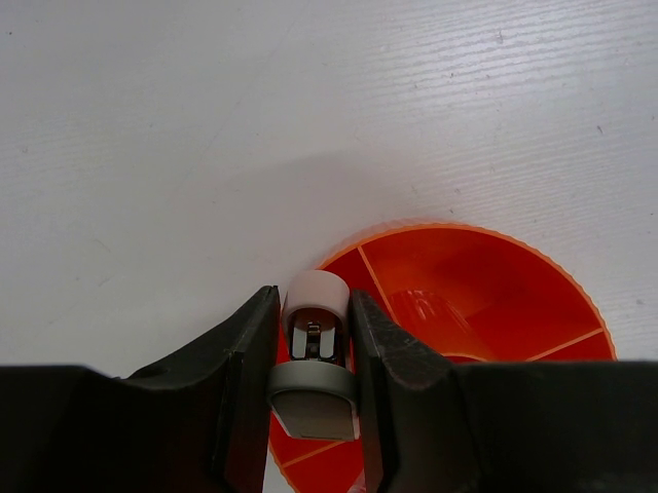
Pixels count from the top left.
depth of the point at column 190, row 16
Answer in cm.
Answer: 24.1
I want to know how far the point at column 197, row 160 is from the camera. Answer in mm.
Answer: 252
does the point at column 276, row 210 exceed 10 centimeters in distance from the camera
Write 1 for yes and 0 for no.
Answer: 1
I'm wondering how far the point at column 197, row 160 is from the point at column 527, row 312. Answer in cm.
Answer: 20.7
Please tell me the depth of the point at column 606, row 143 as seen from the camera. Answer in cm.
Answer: 23.6
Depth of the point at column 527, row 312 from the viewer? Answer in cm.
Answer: 19.0
